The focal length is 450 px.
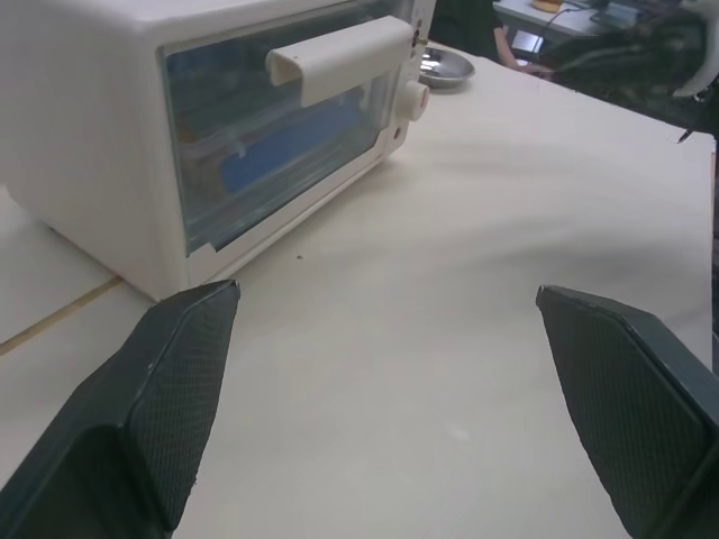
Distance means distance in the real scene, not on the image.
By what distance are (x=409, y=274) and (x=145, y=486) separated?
29.2 centimetres

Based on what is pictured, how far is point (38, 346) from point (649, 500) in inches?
12.12

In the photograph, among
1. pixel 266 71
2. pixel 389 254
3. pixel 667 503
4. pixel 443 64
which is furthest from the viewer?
pixel 443 64

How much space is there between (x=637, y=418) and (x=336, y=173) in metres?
0.317

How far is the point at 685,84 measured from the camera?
0.989 feet

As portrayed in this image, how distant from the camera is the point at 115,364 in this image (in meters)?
0.064

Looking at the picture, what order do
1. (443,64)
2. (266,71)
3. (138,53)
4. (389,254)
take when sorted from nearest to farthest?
(138,53) < (266,71) < (389,254) < (443,64)

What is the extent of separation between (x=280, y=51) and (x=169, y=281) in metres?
0.141

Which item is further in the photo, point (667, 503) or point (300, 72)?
point (300, 72)

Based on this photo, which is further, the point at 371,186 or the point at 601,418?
the point at 371,186

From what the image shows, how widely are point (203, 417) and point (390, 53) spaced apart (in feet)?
0.904

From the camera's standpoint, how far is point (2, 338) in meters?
0.264

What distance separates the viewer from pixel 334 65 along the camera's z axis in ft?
0.795

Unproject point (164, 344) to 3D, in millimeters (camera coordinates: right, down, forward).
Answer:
(-29, 11, 66)

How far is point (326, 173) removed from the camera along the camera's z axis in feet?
1.141

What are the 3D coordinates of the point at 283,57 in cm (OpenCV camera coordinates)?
(-3.9, -11.0, 22.7)

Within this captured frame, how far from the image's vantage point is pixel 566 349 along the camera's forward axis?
0.089 meters

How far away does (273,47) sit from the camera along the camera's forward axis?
0.230 metres

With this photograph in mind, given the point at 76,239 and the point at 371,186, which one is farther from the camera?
the point at 371,186

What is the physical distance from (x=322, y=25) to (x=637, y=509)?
0.871 feet

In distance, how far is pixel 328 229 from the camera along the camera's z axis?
0.370 metres

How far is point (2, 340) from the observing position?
0.863 ft

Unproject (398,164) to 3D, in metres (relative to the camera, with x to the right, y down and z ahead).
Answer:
(0.039, -0.110, 0.455)
